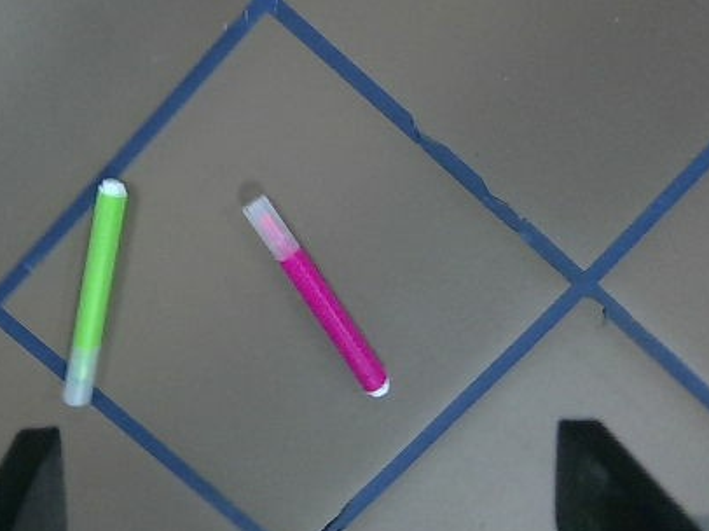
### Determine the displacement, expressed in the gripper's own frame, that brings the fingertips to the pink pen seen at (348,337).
Right by 4.5 centimetres, down by 7.9 centimetres, forward by 28.5 centimetres.

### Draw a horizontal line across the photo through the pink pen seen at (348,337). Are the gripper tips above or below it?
Below.

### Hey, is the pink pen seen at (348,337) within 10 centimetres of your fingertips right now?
No.

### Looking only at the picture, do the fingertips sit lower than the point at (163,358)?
Yes.

